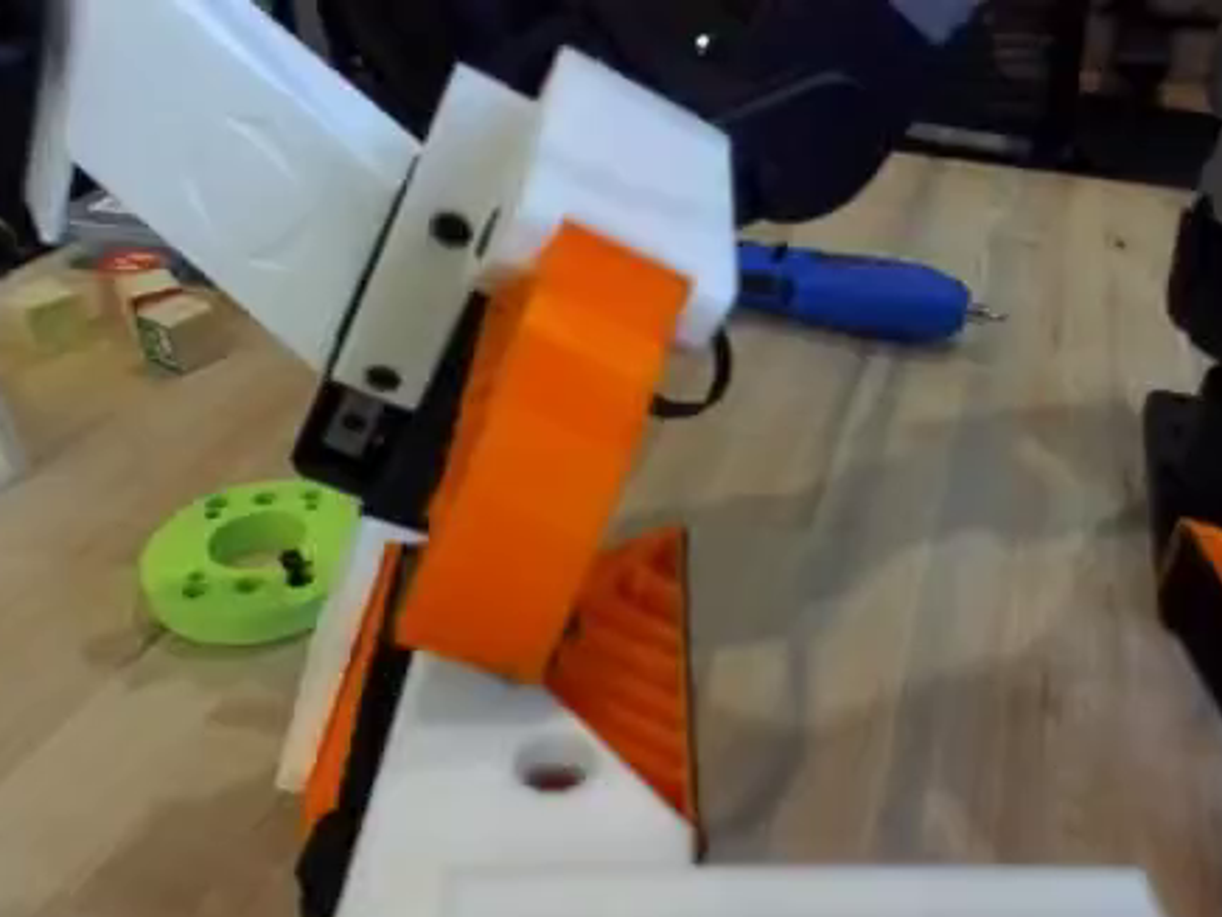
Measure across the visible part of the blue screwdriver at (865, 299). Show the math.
Physical size ≈ 4.3 cm
Edges: (859, 335), (872, 260)
Apparent size = √((872 − 859)² + (335 − 260)²) = 76 px
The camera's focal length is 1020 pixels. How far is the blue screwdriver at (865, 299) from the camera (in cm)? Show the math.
Distance from the camera = focal length × physical size / apparent size = 1020 × 4.3 / 76 = 57.7 cm
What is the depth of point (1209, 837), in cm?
34.2
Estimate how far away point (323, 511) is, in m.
0.432
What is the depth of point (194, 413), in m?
0.527
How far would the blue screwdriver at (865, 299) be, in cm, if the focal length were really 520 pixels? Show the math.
Distance from the camera = focal length × physical size / apparent size = 520 × 4.3 / 76 = 29.4 cm
